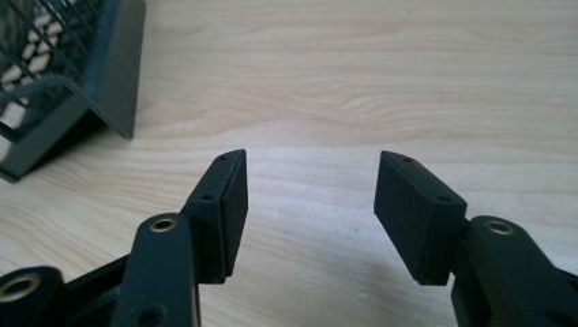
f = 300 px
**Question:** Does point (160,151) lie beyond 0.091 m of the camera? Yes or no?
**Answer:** Yes

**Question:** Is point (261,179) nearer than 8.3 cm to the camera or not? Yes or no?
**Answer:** No

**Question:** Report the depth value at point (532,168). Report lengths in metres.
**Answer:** 0.138 m

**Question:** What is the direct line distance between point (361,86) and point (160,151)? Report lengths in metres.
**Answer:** 0.140 m

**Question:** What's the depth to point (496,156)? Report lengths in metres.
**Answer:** 0.145 m

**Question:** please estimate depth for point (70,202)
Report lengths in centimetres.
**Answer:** 19.2 cm

